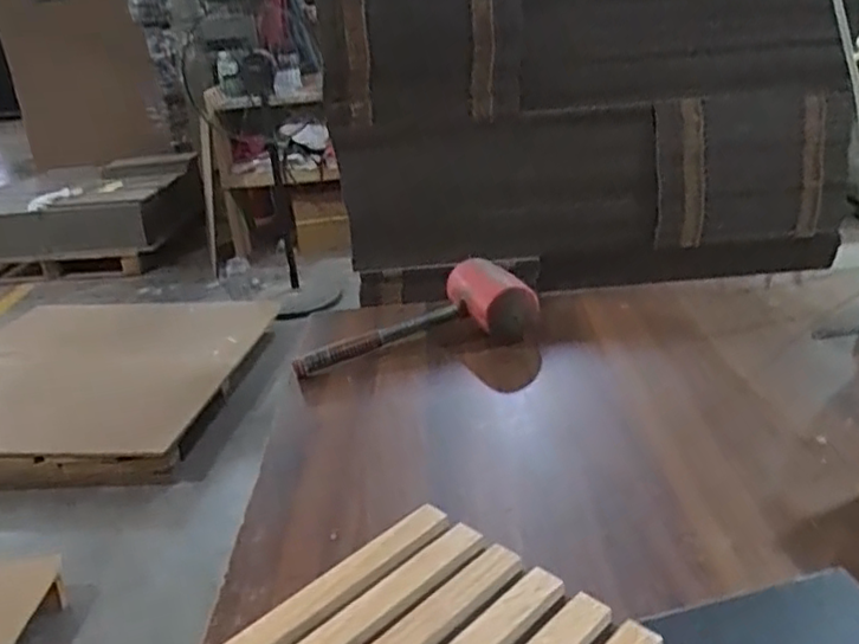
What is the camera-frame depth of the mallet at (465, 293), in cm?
93.1
